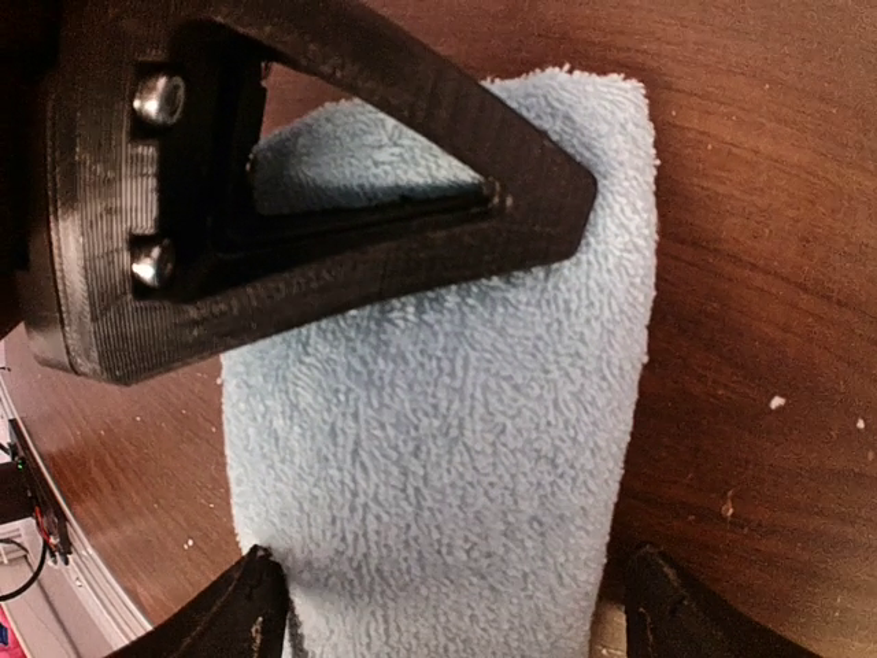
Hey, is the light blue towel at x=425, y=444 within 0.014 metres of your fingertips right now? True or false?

false

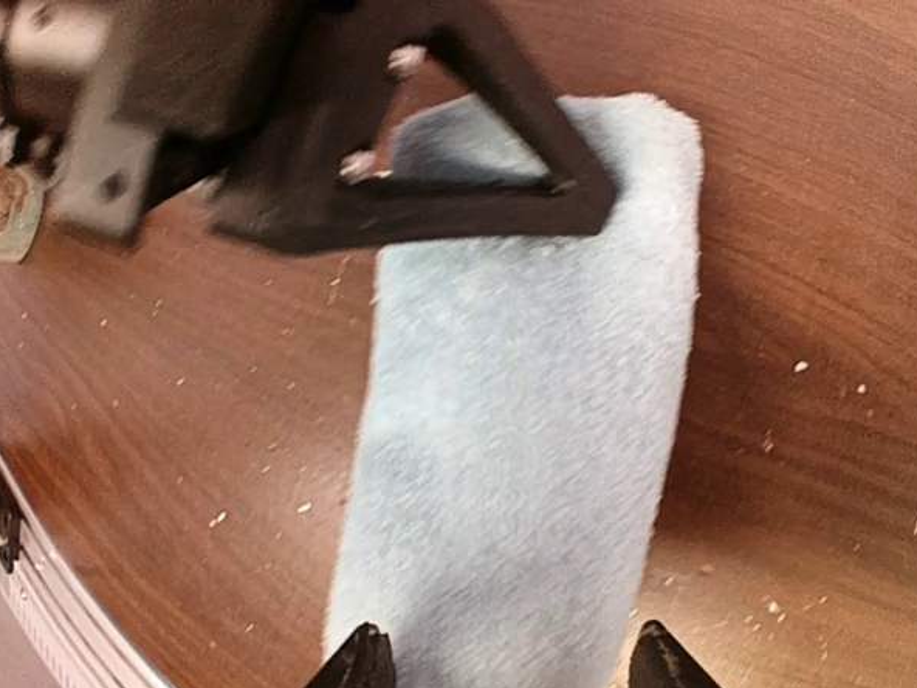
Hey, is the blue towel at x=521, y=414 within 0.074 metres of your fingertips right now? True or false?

true

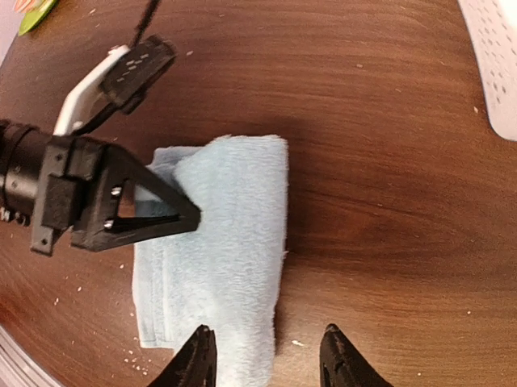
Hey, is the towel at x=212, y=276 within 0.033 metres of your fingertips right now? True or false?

false

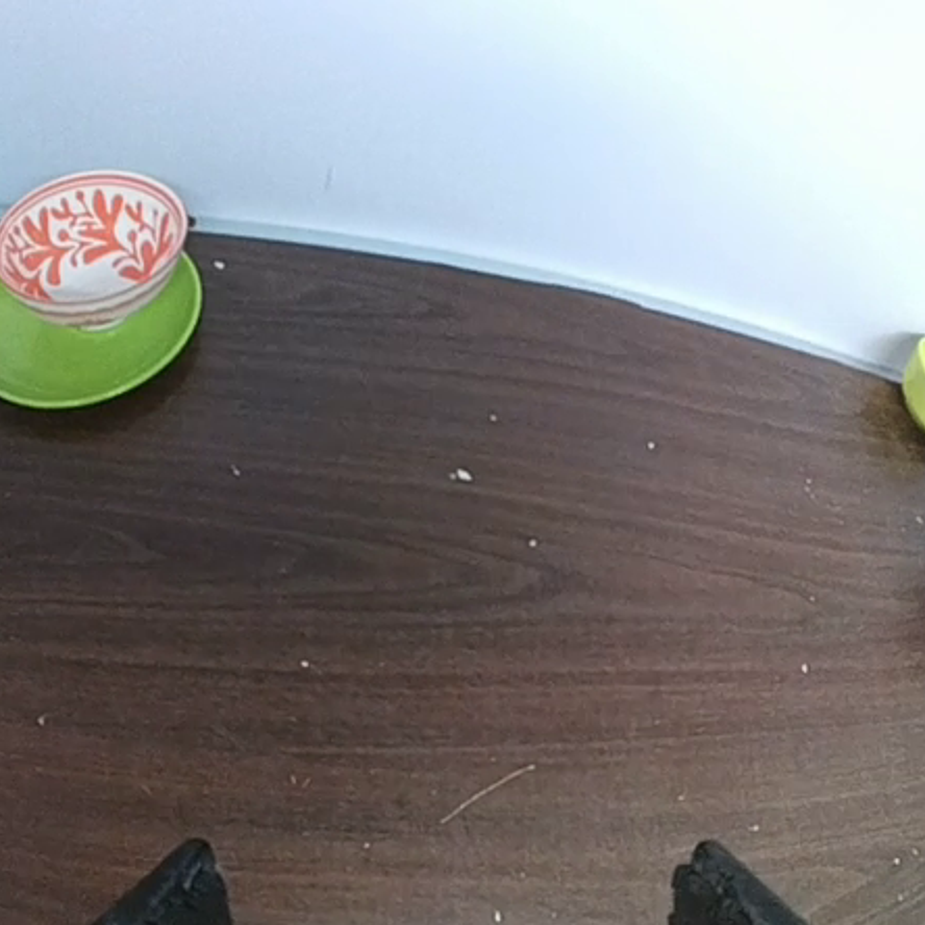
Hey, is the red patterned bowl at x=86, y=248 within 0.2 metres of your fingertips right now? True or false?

false

